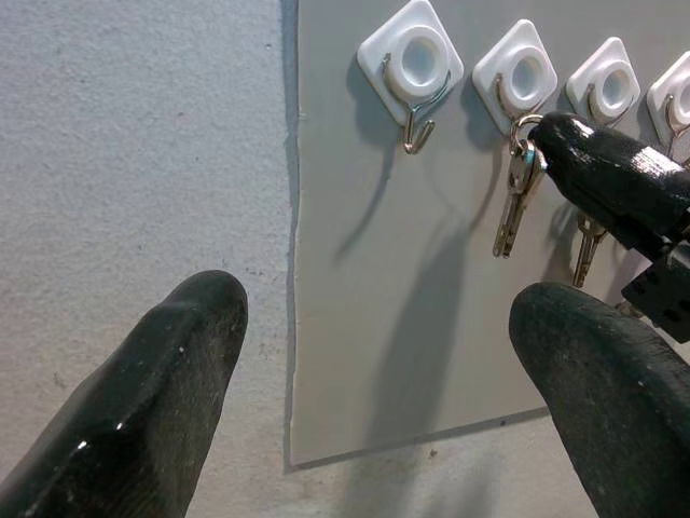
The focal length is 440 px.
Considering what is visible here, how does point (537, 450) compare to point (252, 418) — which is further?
point (537, 450)

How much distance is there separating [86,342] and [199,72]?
0.395 feet

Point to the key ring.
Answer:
(524, 128)

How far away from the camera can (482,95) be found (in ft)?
0.702

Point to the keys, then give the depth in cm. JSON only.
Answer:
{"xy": [511, 204], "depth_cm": 22.4}

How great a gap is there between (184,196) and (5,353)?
0.093 meters

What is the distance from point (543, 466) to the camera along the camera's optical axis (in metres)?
0.315

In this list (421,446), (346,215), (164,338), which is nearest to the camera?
(164,338)

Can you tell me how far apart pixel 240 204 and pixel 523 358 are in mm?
135

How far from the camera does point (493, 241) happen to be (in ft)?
0.791

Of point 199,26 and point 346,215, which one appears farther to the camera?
point 346,215

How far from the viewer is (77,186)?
0.167 meters

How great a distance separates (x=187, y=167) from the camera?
180mm

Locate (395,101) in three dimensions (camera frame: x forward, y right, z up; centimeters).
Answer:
(19.8, 2.0, 7.0)

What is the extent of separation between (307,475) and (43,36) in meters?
0.230

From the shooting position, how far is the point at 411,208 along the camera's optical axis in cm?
21.8

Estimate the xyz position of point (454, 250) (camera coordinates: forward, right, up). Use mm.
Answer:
(234, 55, 4)

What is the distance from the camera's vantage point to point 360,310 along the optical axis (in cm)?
22.3

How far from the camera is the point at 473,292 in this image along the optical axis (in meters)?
0.246
